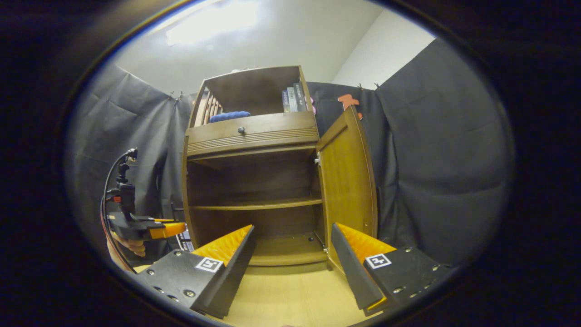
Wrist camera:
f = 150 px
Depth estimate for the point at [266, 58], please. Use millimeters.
1643 millimeters.
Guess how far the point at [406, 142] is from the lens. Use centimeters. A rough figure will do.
79 centimeters.
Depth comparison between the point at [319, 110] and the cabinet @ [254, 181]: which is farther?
The point at [319, 110].
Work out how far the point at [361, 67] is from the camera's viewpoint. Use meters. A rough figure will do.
1.34 meters.
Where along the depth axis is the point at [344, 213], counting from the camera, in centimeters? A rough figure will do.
33 centimeters.
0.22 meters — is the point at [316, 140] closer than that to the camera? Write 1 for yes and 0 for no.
0
